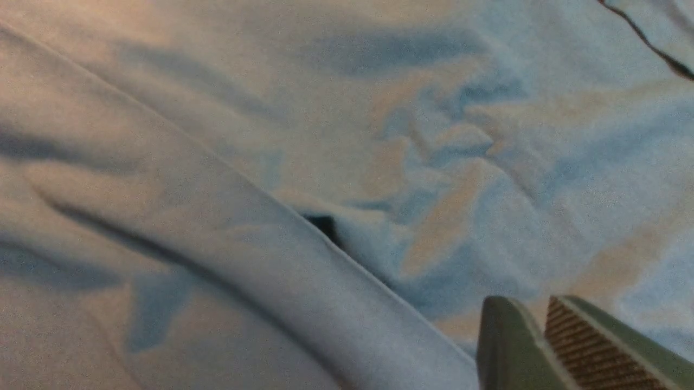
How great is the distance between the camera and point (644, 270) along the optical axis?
25.8 cm

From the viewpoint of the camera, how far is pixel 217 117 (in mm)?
246

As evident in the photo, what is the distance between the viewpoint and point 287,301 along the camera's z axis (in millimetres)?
222

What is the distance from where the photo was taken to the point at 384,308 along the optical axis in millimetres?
229

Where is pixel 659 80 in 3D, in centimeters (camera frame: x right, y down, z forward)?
(17.9, -7.3, 29.3)

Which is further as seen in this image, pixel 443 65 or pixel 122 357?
pixel 443 65

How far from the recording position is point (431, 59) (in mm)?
271

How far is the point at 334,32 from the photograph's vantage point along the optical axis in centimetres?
26.9

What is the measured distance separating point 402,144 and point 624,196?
12.6 centimetres

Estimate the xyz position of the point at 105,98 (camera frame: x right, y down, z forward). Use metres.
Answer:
(-0.123, -0.052, 0.242)

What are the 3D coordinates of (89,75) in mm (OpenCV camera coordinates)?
(-132, -64, 244)

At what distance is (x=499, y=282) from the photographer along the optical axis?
242mm

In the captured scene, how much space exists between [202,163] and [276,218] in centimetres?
4.6

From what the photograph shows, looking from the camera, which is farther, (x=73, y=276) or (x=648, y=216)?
(x=648, y=216)

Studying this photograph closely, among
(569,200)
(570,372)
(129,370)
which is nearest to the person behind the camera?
(570,372)

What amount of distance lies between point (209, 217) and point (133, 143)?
0.052 m

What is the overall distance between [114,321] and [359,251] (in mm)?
112

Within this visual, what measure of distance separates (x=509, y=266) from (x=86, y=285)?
0.196m

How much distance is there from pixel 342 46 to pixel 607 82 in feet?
0.512

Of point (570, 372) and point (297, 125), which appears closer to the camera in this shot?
point (570, 372)

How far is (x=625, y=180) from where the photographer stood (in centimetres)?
27.0

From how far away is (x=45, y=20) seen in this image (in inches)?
9.95

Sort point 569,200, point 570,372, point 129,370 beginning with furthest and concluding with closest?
point 569,200 > point 129,370 > point 570,372
